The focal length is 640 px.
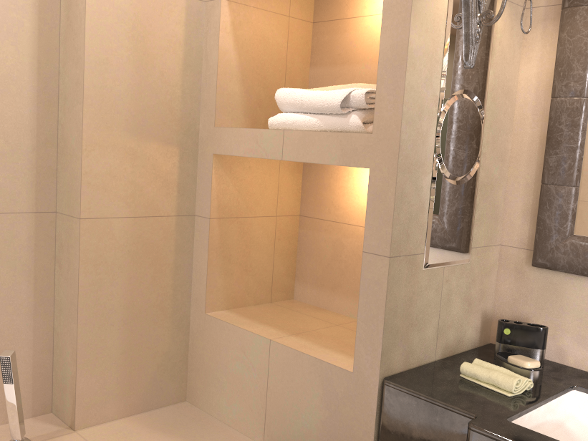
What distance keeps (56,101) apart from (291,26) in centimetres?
76

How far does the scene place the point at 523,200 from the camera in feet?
5.61

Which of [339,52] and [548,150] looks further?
[339,52]

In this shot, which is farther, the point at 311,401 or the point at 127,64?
the point at 127,64

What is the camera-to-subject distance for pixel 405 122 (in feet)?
4.59

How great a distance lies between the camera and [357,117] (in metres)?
1.54

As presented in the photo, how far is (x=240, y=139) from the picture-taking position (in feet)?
5.89

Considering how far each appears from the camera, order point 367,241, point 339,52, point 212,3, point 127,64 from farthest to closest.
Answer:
point 339,52 → point 212,3 → point 127,64 → point 367,241

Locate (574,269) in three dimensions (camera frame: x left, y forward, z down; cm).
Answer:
(-70, 158, 12)

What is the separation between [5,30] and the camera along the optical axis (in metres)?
1.67

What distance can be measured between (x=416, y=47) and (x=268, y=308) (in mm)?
1001

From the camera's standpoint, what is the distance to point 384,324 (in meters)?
1.44

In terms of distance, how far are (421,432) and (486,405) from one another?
15 centimetres

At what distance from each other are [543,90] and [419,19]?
0.48 metres

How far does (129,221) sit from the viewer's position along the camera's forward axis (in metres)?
1.82

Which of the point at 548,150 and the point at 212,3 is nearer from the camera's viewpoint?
the point at 548,150

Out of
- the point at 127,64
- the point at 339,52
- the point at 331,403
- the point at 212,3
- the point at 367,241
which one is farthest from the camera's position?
the point at 339,52

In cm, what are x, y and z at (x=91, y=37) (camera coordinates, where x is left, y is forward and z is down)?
(53, 167, -48)

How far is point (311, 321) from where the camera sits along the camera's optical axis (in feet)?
6.34

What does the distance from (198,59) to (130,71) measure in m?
0.23

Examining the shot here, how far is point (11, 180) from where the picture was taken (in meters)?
1.73

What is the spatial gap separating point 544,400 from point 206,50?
132cm

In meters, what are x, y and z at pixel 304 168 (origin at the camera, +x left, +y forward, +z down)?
(-0.04, 2.14, -0.18)
